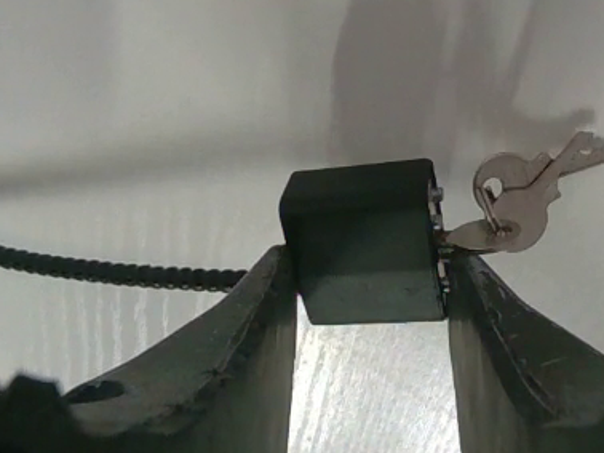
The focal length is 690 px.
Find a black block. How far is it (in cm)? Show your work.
Position in the image: (358, 210)
Opposite edges: (355, 167), (370, 321)
Size in the image = √((370 - 355)² + (321 - 167)²) = 155 px
True size ≈ 3.4 cm
Distance from the camera = focal length × true size / size in the image = 690 × 3.4 / 155 = 15.1 cm
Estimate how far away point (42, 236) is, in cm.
19.1
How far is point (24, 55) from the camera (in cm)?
16.6
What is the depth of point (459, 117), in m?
0.159
